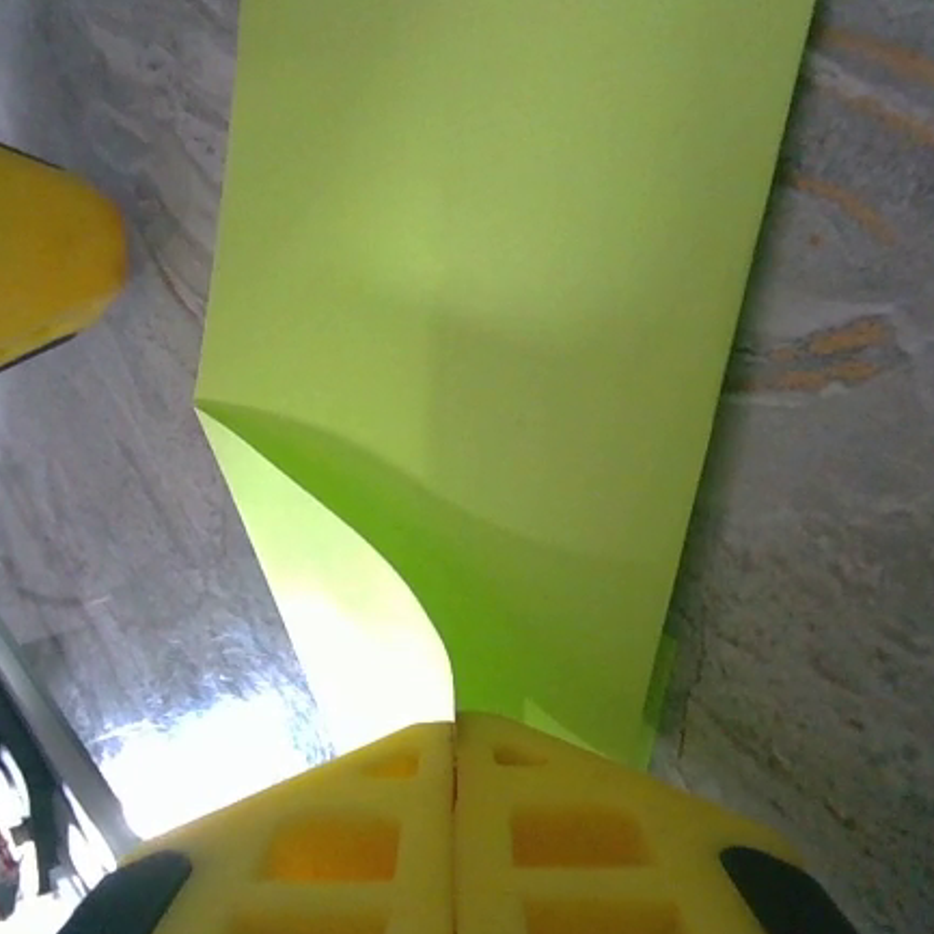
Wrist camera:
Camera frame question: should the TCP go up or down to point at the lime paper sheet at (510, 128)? Up, in its own frame.
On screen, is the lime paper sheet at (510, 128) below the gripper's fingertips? No.
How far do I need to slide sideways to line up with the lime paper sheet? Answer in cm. Maybe 0.7 cm to the right.
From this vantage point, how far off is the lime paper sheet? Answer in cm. Approximately 10.0 cm.
